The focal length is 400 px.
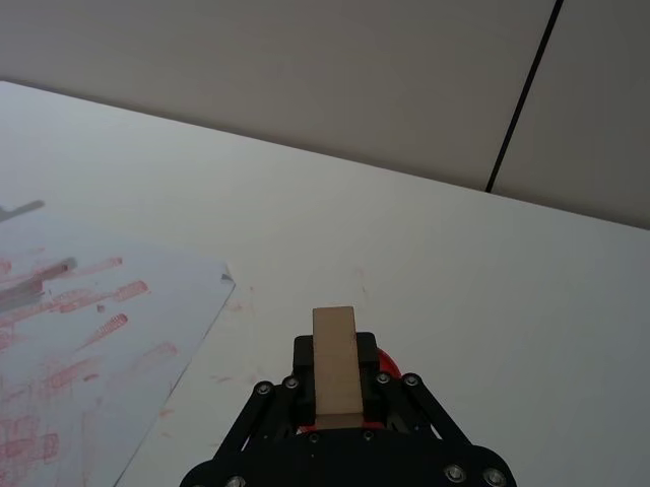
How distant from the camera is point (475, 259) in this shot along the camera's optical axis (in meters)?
0.285

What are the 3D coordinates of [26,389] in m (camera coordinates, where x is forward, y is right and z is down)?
(0.229, -0.172, 0.084)

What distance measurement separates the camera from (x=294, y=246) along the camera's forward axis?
30.0cm

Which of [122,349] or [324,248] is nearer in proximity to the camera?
[122,349]

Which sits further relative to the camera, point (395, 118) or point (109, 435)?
point (395, 118)

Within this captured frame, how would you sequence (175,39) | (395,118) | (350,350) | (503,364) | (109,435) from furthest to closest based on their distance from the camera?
(175,39) > (395,118) > (503,364) > (109,435) > (350,350)

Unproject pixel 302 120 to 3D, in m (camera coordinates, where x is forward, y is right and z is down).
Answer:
(0.377, -0.021, -0.117)

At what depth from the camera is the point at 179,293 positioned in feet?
0.898

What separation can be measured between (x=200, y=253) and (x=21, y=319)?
122 mm

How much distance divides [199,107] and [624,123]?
37.3 centimetres

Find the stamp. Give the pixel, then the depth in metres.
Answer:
[335,363], 0.154 metres

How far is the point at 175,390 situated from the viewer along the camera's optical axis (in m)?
0.228

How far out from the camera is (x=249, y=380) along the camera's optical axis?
0.759 feet

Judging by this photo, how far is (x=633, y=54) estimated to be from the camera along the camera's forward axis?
0.786 ft

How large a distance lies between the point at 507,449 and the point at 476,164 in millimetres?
215

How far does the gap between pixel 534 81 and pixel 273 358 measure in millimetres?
253

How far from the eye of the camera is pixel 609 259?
278mm

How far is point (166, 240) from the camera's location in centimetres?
30.4
